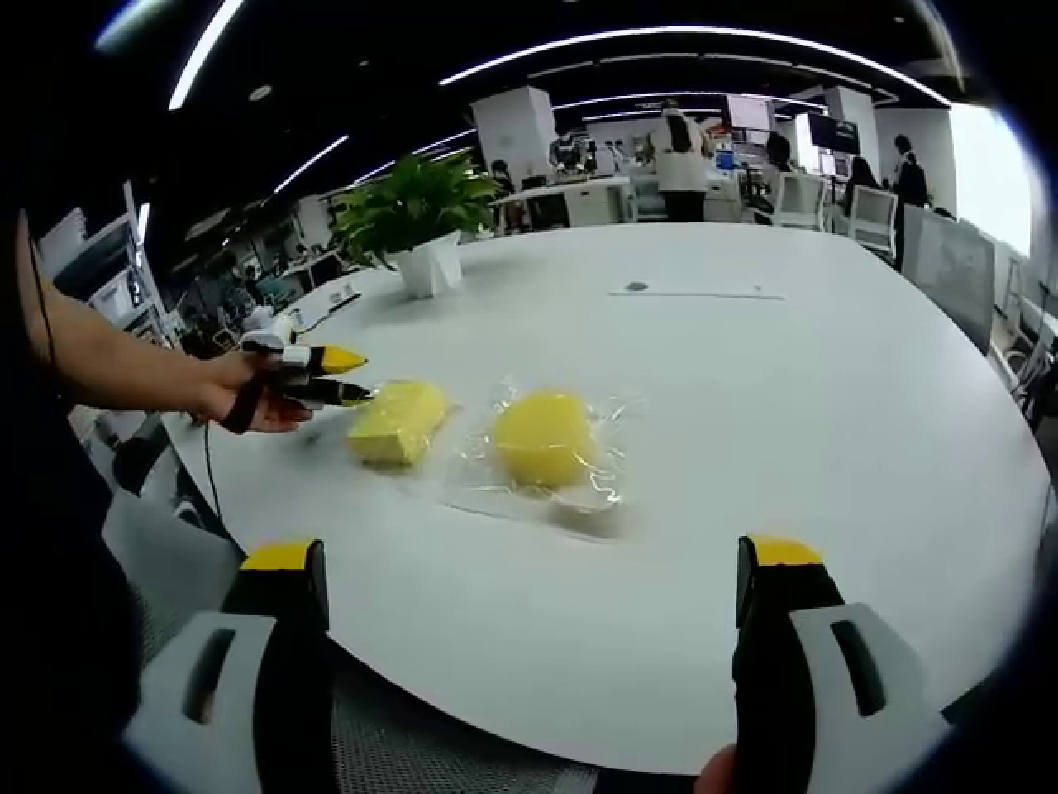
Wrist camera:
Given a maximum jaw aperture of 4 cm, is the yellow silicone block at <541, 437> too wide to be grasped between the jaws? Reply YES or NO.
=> YES
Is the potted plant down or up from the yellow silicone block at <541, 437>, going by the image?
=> Up
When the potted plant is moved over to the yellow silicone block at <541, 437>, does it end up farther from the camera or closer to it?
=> Closer
